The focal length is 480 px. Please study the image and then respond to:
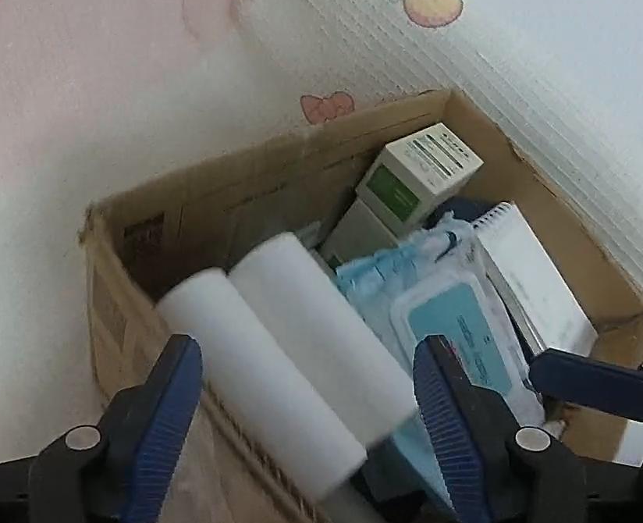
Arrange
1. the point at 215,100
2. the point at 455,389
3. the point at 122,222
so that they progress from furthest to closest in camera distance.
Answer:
1. the point at 215,100
2. the point at 122,222
3. the point at 455,389

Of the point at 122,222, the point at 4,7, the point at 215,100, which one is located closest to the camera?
the point at 122,222

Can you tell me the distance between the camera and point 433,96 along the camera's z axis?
0.33 meters

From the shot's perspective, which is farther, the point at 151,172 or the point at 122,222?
the point at 151,172

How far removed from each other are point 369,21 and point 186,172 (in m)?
0.25

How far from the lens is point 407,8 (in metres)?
0.35

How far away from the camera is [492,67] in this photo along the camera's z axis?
33.3cm

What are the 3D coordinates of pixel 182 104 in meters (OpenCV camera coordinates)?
(-0.143, -0.160, 0.459)

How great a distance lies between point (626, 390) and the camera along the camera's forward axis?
176 mm

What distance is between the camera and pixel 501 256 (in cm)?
30.7

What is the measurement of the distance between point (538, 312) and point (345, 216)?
15.4 cm

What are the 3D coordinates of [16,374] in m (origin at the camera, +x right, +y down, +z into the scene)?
(-0.217, 0.085, 0.288)

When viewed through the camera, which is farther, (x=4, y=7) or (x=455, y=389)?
(x=4, y=7)

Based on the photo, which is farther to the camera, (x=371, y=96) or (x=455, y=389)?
(x=371, y=96)

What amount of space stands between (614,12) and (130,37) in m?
0.47

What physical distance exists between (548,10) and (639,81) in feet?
0.35

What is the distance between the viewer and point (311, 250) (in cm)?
36.5

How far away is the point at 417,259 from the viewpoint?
0.899 ft

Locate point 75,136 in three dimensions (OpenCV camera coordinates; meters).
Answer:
(-0.229, -0.112, 0.394)

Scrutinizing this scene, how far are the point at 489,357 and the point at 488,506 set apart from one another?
215mm

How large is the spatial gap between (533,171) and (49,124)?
1.367ft

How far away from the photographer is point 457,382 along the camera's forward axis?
9.5 centimetres

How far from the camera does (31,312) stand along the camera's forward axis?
314 millimetres
